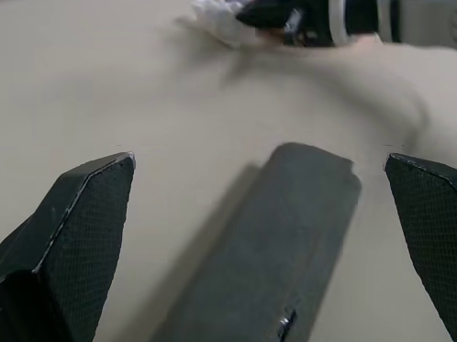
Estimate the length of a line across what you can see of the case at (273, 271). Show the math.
Actual size ≈ 5.6 cm
Edges: (219, 236), (320, 302)
Size in the image = √((320 - 219)² + (302 - 236)²) = 121 px
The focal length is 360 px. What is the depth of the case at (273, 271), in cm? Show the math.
Depth = focal length × actual size / size in the image = 360 × 5.6 / 121 = 16.7 cm
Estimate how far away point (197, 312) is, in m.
0.148
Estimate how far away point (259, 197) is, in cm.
20.0
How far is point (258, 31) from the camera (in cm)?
39.3
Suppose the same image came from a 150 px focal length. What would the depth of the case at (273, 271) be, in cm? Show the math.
Depth = focal length × actual size / size in the image = 150 × 5.6 / 121 = 6.9 cm
